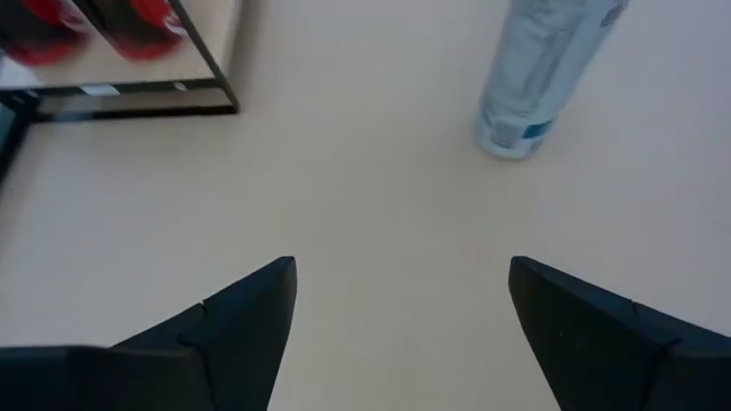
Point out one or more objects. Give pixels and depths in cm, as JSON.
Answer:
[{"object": "slim can", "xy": [537, 80], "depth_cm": 20.6}]

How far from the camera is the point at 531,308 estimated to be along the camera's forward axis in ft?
0.31

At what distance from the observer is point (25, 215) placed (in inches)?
12.04

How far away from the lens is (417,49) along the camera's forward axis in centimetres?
35.2

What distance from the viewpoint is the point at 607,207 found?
0.899ft

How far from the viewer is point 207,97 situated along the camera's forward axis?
32.7 cm

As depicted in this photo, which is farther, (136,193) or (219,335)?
(136,193)

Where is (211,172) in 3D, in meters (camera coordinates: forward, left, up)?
(0.311, 0.132, 0.032)

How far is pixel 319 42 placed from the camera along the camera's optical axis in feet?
1.19

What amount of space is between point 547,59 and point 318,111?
0.20 metres

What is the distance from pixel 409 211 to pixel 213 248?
0.15 m

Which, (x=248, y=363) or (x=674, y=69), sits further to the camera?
(x=674, y=69)

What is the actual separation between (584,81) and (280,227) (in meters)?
0.29

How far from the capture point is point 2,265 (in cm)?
28.9

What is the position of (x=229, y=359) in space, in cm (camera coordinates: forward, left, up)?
(6.6, 2.5, -2.7)

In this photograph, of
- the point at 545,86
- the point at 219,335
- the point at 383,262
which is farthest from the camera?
the point at 383,262

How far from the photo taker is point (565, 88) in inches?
8.32

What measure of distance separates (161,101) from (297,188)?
0.16 meters
